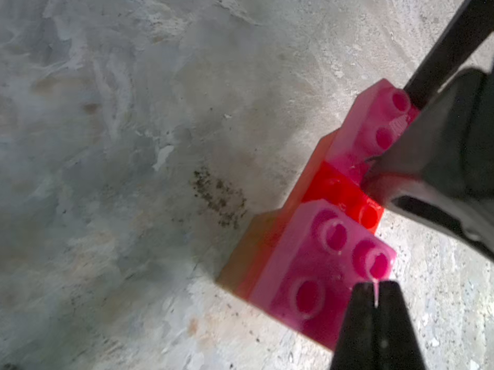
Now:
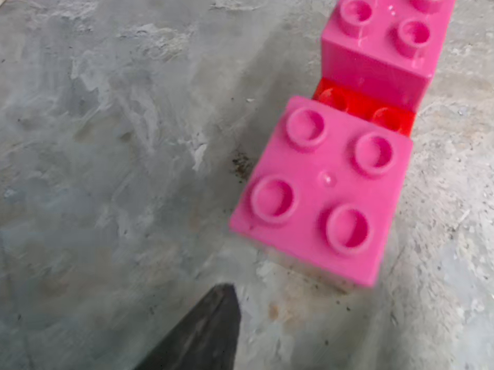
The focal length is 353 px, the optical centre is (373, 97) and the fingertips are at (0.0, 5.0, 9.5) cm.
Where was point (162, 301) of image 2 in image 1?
[87, 294]
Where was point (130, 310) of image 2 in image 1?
[49, 295]
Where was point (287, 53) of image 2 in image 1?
[274, 83]
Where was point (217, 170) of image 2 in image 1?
[176, 177]
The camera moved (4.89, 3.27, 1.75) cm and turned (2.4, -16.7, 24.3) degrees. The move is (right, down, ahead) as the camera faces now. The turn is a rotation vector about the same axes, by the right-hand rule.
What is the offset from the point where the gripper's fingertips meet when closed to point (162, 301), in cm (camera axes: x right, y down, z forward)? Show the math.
Match in image 1: (87, 294)
Lens distortion: small
Corrected for the turn = (87, 294) rotated by (-2.4, 16.7, -24.3) degrees = (312, 356)
Disparity in x = 312 − 162 = 150 px
Pixels from centre = 312 − 373 = -61 px
Depth = (focal length × move right − pixels from centre × move ahead) / disparity = (353 × 4.89 − (-61) × 1.75) / 150 = (1726.17 − (-106.75)) / 150 = 1832.92 / 150 = 12.2 cm
Right of the camera ≈ -7.3 cm
Down from the camera ≈ 6.6 cm
From the fingertips = (right, down, depth) − fingertips = (-7.3, 6.6, 12.2) − (0.0, 5.0, 9.5) = (-7.3, 1.6, 2.7) cm
If I closed now, would that point be between the fingertips? no
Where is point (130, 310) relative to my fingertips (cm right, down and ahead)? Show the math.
Match in image 1: (49, 295)
Lens distortion: small
Corrected for the turn = (49, 295) rotated by (-2.4, 16.7, -24.3) degrees = (285, 364)
Disparity in x = 285 − 130 = 155 px
Pixels from centre = 285 − 373 = -88 px
Depth = (focal length × move right − pixels from centre × move ahead) / disparity = (353 × 4.89 − (-88) × 1.75) / 155 = (1726.17 − (-154)) / 155 = 1880.17 / 155 = 12.1 cm
Right of the camera ≈ -8.3 cm
Down from the camera ≈ 6.9 cm
From the fingertips = (right, down, depth) − fingertips = (-8.3, 6.9, 12.1) − (0.0, 5.0, 9.5) = (-8.3, 1.9, 2.6) cm
If I closed now, would that point be between the fingertips? no
